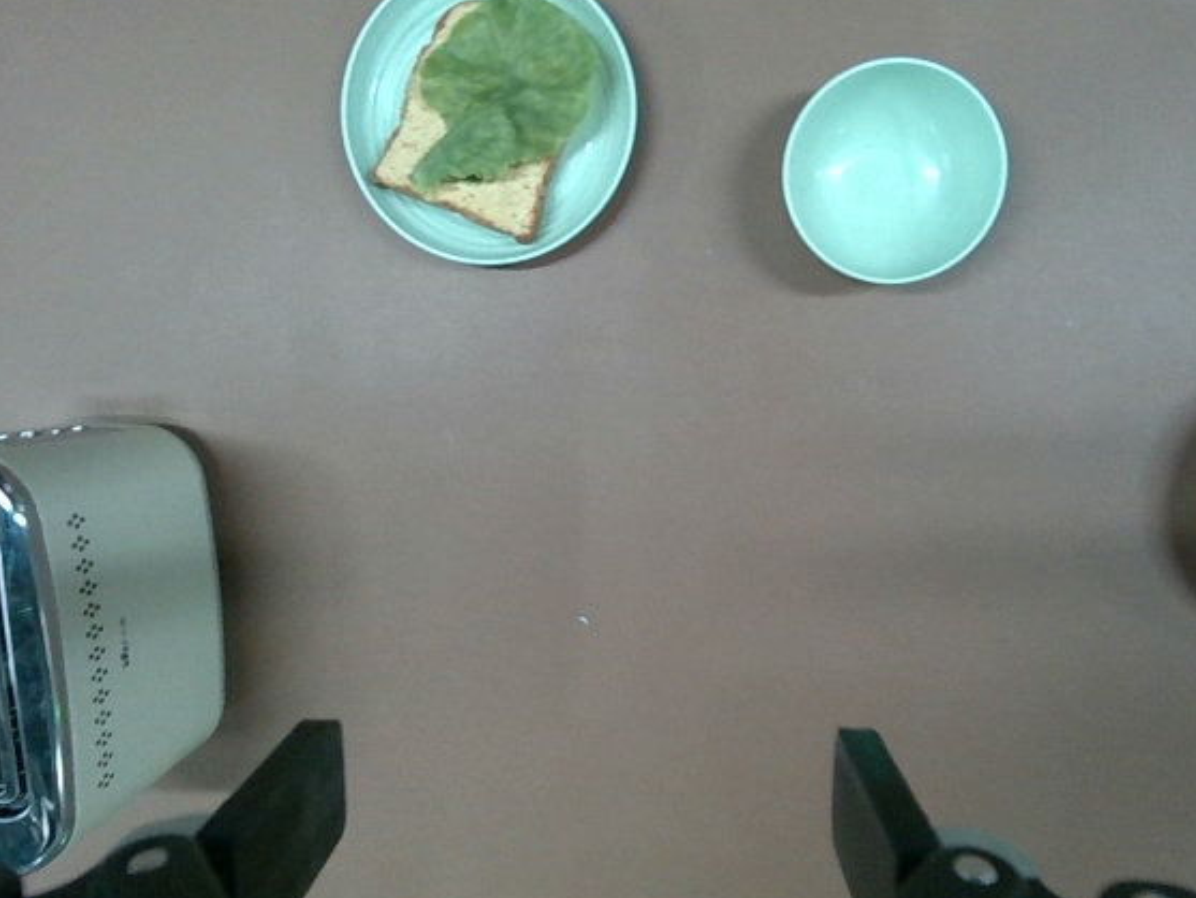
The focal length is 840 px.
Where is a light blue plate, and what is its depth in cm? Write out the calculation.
Location: (400, 29)
Endpoints: (342, 110), (636, 110)
Span in the image = 636 - 342 = 294 px
Physical span ~ 19.9 cm
Distance from the camera = focal length * physical span / span in the image = 840 * 19.9 / 294 = 56.9 cm
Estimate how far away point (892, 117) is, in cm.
53.5
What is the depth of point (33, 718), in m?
0.457
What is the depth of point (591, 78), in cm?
53.8
